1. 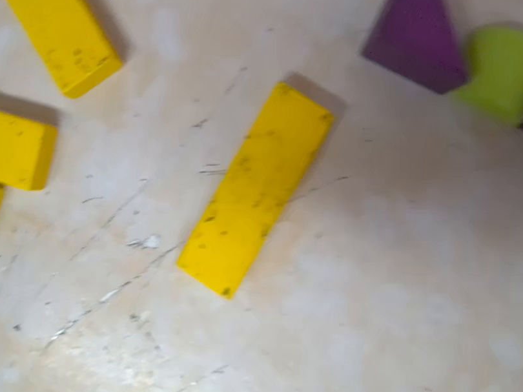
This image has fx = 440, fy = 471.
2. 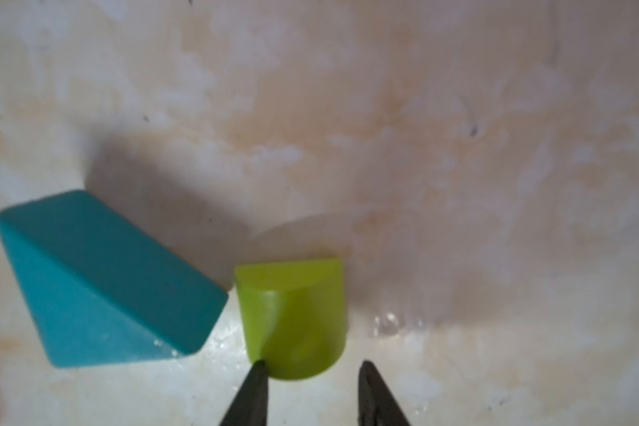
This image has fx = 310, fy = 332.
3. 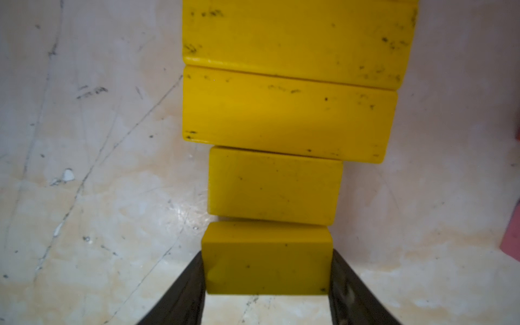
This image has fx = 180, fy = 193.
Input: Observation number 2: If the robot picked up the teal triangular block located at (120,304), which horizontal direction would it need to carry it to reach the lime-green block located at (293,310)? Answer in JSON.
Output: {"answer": "right"}
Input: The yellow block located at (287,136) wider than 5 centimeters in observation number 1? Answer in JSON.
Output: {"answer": false}
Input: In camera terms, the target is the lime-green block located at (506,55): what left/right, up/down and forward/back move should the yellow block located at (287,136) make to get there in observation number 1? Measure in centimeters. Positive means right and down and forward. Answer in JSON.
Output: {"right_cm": 9.3, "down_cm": -3.1, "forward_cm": -0.9}
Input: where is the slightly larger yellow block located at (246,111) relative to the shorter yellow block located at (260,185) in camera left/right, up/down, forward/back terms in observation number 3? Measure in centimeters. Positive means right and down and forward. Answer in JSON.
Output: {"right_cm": -0.6, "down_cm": -3.1, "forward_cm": -0.8}
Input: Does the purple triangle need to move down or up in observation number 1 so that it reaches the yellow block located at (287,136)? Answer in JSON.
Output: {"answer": "down"}
